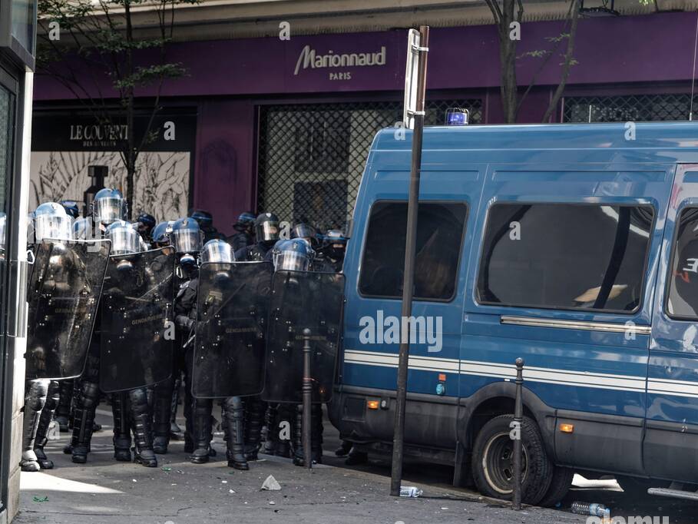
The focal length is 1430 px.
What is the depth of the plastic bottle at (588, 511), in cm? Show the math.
Endpoints: (571, 506), (610, 512)
Physical size ≈ 29.9 cm
Size in the image = √((610 - 571)² + (512 - 506)²) = 39 px
Distance from the camera = focal length · physical size / size in the image = 1430 · 29.9 / 39 = 1096.3 cm
